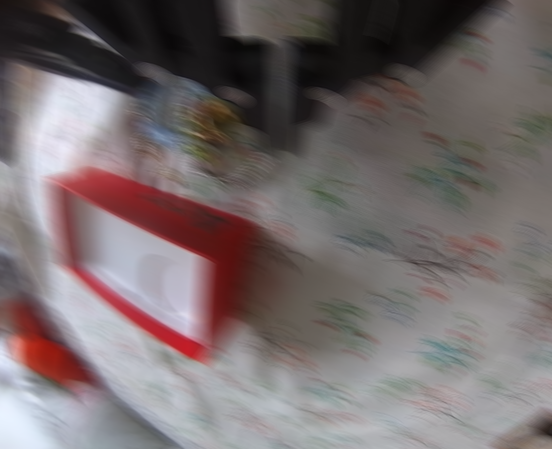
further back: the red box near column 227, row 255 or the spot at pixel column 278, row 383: The spot at pixel column 278, row 383.
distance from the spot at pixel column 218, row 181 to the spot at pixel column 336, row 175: 8 cm.
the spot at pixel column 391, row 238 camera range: 13 cm.
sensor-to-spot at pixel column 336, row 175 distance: 14 cm.
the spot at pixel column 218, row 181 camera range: 17 cm.
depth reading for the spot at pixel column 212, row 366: 24 cm.
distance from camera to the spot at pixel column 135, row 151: 19 cm.
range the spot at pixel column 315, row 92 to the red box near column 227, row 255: 10 cm.
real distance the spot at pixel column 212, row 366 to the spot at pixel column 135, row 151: 23 cm.
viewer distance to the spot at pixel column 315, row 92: 7 cm.
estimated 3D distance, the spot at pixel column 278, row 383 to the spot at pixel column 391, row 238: 18 cm.
